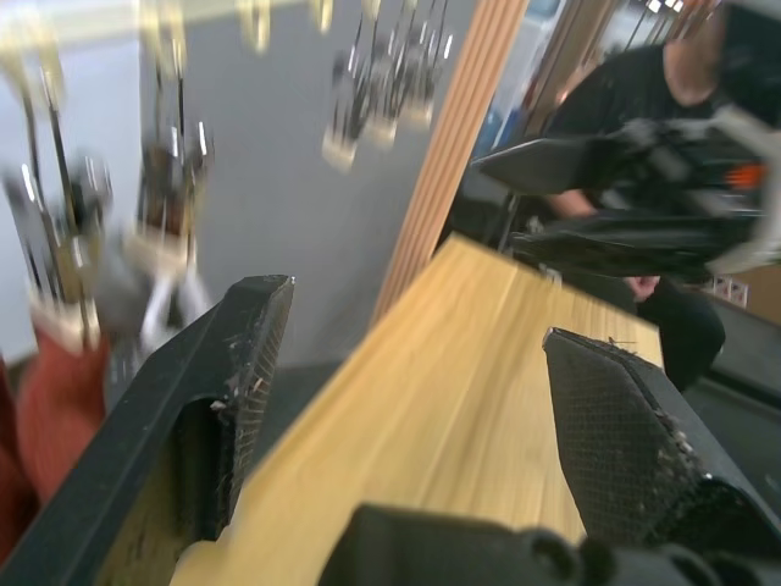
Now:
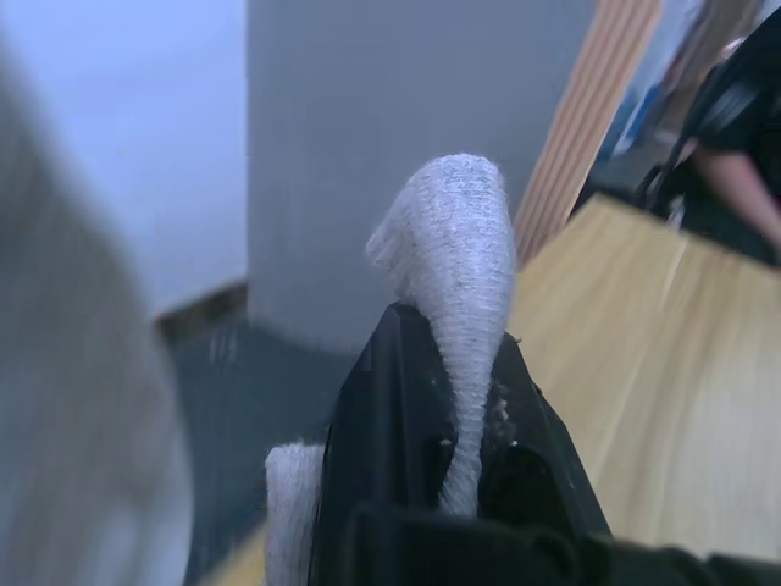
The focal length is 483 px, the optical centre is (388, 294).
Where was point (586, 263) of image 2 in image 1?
[445, 290]
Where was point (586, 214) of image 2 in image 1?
[446, 250]
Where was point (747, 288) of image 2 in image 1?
[554, 304]
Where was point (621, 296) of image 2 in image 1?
[470, 315]
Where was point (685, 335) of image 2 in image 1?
[513, 341]
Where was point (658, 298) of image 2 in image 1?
[496, 315]
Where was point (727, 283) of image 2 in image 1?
[542, 301]
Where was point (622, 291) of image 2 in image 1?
[471, 311]
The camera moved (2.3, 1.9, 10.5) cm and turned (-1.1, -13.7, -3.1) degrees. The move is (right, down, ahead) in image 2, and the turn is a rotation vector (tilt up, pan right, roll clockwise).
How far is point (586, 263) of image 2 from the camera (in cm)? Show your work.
In image 1: (445, 290)
Lens distortion: small
Without the rotation = (445, 290) rotated by (1.1, 13.7, 3.1) degrees = (568, 287)
Parallax in y = 287 - 263 = 24 px
Pixels from centre = 287 - 294 = -7 px
Depth = (focal length * move down - pixels from centre * move ahead) / parallax = (483 * 1.9 - (-7) * 10.5) / 24 = (917.7 - (-73.5)) / 24 = 991.2 / 24 = 41.3 cm
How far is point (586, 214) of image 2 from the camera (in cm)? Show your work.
In image 1: (446, 250)
Lens distortion: small
Without the rotation = (446, 250) rotated by (1.1, 13.7, 3.1) degrees = (572, 244)
Parallax in y = 244 - 214 = 30 px
Pixels from centre = 244 - 294 = -50 px
Depth = (focal length * move down - pixels from centre * move ahead) / parallax = (483 * 1.9 - (-50) * 10.5) / 30 = (917.7 - (-525)) / 30 = 1442.7 / 30 = 48.1 cm
